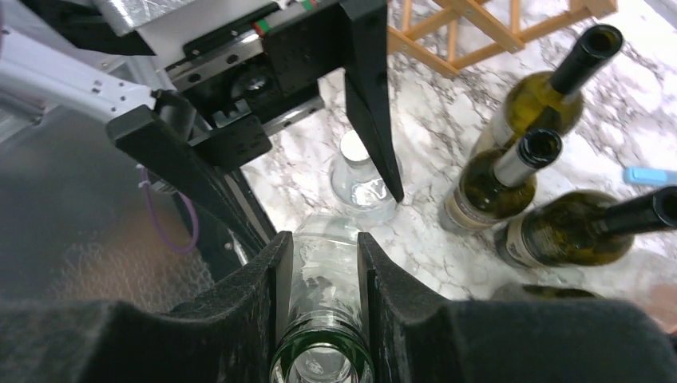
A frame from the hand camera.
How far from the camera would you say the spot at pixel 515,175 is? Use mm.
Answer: roughly 281 millimeters
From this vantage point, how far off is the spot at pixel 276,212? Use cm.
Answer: roughly 56.7 centimeters
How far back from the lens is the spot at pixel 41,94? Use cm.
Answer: roughly 39.3 centimeters
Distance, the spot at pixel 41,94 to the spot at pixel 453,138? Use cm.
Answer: roughly 54.5 centimeters
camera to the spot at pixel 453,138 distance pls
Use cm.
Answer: roughly 55.1 centimeters
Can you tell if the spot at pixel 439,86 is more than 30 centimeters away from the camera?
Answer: yes
